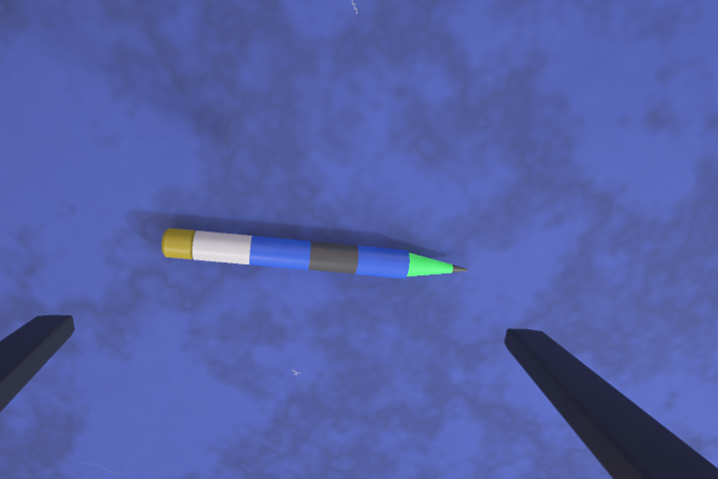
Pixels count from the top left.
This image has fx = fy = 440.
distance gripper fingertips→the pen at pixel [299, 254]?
About 4.1 cm.
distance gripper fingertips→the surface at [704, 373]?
About 17.3 cm.
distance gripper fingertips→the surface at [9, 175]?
About 10.7 cm.
